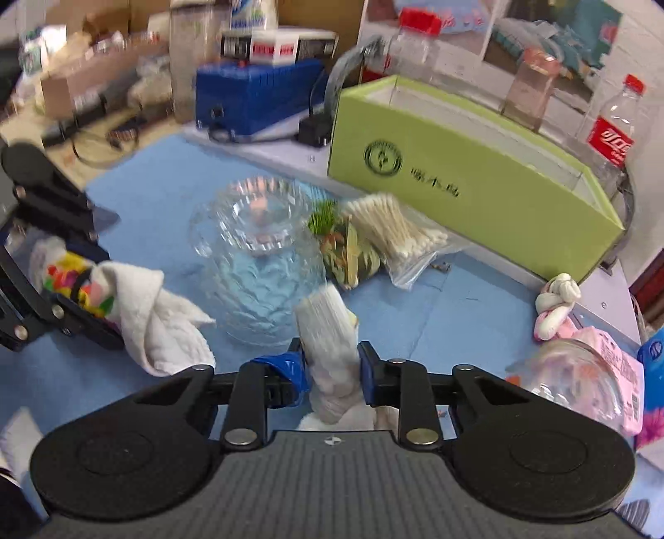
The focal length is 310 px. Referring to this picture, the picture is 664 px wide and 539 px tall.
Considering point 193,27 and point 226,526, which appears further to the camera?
point 193,27

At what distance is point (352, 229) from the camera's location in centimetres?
21.8

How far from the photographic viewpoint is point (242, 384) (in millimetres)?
77

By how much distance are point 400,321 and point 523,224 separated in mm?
139

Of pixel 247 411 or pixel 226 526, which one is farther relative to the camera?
pixel 247 411

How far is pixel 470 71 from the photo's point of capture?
1.256 ft

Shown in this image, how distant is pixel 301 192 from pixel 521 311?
21.3cm

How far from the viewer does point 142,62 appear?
39.1 centimetres

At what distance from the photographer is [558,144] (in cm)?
33.1

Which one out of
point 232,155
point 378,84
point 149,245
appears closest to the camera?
point 149,245

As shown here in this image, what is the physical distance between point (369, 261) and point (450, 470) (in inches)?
7.19

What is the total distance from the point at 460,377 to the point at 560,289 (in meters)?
0.199

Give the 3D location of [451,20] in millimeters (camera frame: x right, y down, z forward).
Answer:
(183, -388, 335)

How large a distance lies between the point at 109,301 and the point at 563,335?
307 millimetres

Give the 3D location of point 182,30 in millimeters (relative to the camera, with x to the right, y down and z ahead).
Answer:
(-211, -335, 295)

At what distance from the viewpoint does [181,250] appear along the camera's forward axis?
9.19 inches

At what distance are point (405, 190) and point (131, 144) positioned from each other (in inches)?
15.23

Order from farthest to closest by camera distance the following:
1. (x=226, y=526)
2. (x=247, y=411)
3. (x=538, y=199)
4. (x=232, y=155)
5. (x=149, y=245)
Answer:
(x=232, y=155)
(x=149, y=245)
(x=538, y=199)
(x=247, y=411)
(x=226, y=526)

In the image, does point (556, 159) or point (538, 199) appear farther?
point (556, 159)

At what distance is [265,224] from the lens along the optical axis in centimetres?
15.5

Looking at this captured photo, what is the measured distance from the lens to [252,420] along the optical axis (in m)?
0.062

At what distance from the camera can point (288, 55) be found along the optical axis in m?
0.327

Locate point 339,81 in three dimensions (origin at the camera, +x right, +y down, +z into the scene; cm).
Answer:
(0.7, -22.7, 32.1)
